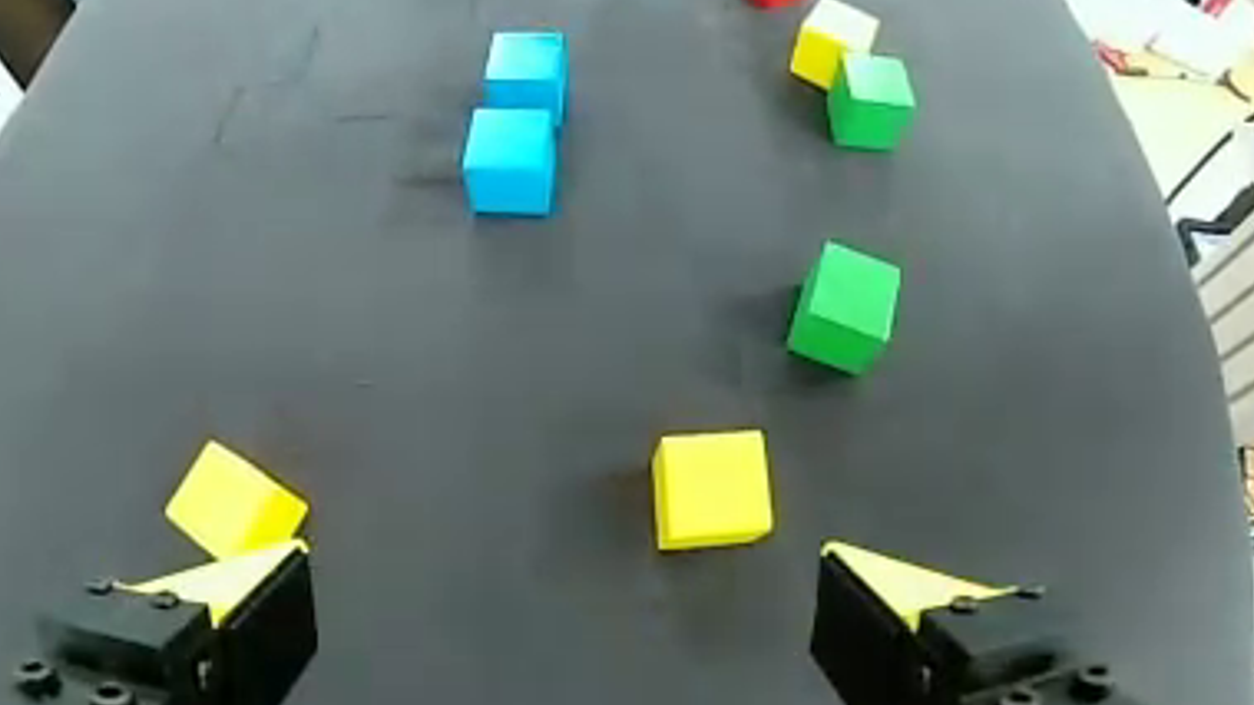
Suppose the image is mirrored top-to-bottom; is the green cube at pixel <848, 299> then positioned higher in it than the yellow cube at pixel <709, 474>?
no
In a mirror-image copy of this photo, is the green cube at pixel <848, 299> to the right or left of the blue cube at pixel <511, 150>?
left
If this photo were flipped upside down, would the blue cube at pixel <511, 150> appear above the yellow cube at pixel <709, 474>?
no
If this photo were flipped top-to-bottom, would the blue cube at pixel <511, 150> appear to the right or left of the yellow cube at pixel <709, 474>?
left
